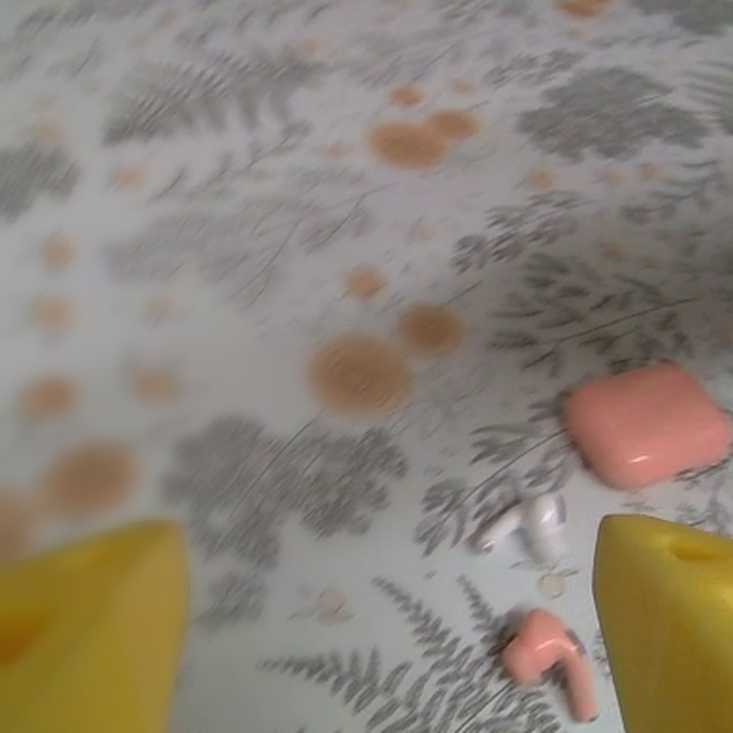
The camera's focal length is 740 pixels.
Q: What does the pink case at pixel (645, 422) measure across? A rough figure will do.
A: Approximately 0.06 m
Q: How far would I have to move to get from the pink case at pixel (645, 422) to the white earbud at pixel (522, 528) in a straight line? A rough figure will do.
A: Approximately 0.06 m
